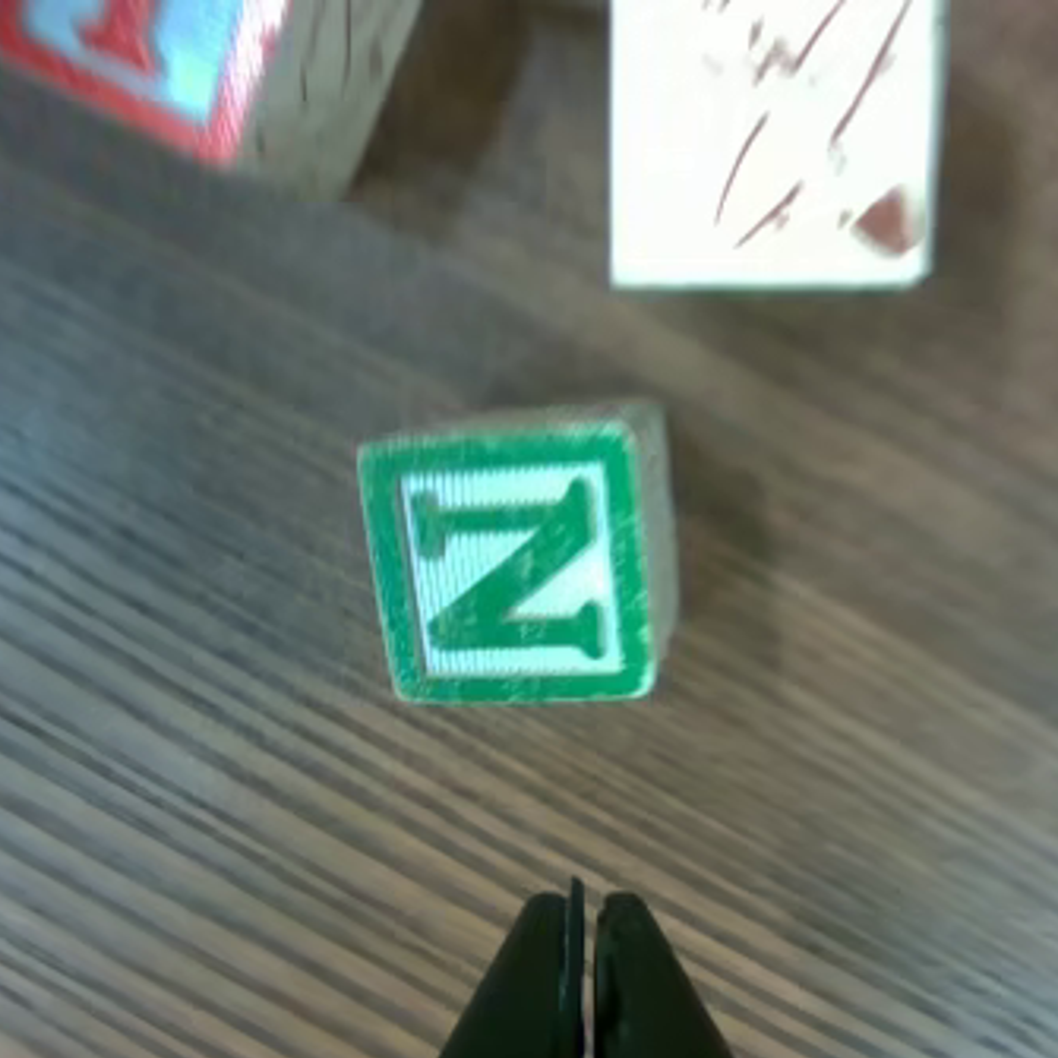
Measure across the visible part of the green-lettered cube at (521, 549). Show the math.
True span ≈ 3.0 cm
Endpoints: (508, 418), (536, 698)
Span in the image = √((536 − 508)² + (698 − 418)²) = 281 px
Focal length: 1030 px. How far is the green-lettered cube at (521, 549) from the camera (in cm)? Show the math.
Distance = focal length × true span ÷ span in the image = 1030 × 3.0 ÷ 281 = 11.0 cm
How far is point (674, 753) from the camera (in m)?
0.144
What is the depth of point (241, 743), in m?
0.155
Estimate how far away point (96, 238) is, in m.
0.139
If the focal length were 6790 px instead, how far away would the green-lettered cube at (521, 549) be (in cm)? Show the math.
Distance = focal length × true span ÷ span in the image = 6790 × 3.0 ÷ 281 = 72.5 cm
